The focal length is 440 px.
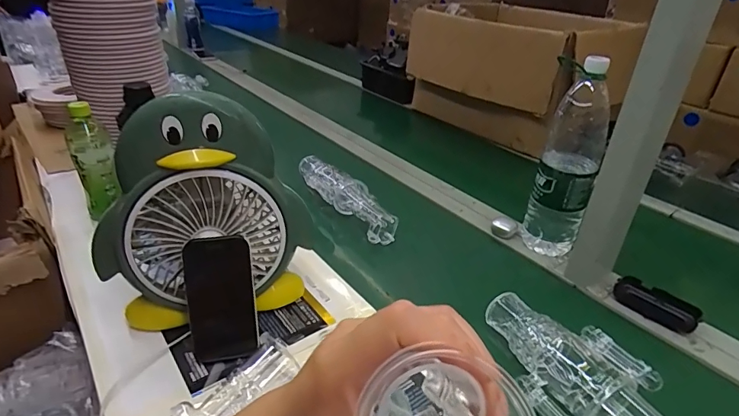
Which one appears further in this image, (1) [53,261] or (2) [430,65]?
(2) [430,65]

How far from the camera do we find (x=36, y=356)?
63.4cm

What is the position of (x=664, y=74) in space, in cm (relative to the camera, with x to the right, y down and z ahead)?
(35.9, -16.3, 53.4)

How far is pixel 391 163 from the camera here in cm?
110.3

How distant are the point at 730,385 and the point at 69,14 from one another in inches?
47.23

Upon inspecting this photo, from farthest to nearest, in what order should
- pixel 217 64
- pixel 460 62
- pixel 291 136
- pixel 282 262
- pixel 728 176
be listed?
pixel 217 64 → pixel 291 136 → pixel 460 62 → pixel 728 176 → pixel 282 262

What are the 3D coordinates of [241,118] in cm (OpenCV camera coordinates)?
(-14.8, -10.4, 50.8)

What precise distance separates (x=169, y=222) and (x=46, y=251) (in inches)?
13.79

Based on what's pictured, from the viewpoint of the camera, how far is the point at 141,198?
493 mm

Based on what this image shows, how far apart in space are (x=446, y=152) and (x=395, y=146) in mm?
288

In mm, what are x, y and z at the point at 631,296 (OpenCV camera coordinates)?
(400, 134, 671)

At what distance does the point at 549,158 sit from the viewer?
28.53 inches

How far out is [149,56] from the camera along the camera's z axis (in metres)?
0.958

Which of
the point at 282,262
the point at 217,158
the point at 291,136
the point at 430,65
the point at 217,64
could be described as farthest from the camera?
the point at 217,64

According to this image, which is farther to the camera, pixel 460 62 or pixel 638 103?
pixel 460 62

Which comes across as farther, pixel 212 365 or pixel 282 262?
pixel 282 262

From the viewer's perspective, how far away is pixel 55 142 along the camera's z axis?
3.573ft

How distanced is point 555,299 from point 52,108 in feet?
4.220

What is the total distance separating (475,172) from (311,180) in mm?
585

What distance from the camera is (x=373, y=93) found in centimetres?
157.5

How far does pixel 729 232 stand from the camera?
2.871 ft

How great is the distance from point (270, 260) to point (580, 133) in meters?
0.506

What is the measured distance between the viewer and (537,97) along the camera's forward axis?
1044mm
